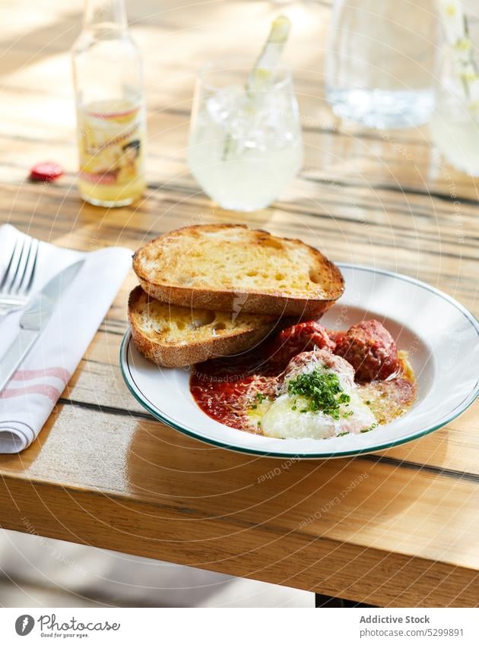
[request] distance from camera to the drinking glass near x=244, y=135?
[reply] 103.7 cm
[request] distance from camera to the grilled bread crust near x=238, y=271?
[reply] 86.5 cm
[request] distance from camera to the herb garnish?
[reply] 74.9 cm
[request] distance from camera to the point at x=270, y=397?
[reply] 77.4 cm
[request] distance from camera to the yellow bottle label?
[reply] 103.6 cm
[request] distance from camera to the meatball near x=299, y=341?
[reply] 80.0 cm
